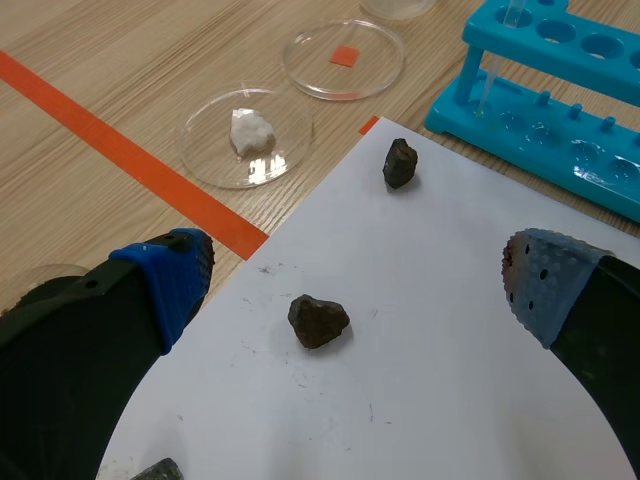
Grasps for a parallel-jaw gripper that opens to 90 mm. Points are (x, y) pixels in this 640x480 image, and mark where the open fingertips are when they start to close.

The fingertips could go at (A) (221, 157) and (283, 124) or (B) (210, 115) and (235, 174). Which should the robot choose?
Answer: A

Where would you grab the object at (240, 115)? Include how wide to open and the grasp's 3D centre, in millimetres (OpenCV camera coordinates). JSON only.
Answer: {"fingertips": [[230, 103], [273, 168]], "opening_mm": 70, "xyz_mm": [-49, -76, 262]}

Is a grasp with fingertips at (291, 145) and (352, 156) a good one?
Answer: No

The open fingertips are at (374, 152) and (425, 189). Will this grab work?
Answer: Yes

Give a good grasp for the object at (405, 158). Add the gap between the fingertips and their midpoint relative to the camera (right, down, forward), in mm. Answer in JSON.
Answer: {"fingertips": [[365, 167], [431, 176]], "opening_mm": 40, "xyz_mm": [45, -45, 238]}

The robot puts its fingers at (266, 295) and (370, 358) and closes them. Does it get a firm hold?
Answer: Yes

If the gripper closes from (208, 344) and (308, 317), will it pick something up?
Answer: No

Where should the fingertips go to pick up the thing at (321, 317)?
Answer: [[269, 333], [368, 311]]

